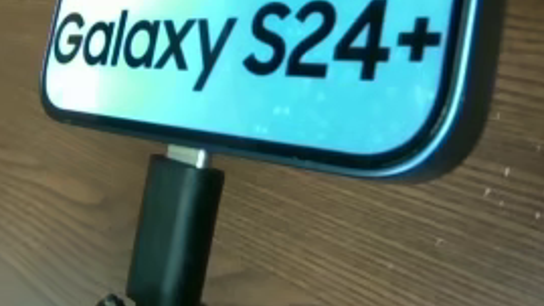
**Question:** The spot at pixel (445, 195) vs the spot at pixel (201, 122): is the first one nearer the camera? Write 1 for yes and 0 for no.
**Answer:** 0

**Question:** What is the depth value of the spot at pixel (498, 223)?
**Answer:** 27.1cm

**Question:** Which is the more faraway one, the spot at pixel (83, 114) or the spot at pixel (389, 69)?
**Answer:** the spot at pixel (83, 114)

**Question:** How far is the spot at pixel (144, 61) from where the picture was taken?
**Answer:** 9.2cm

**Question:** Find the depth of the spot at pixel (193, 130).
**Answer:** 8.5cm

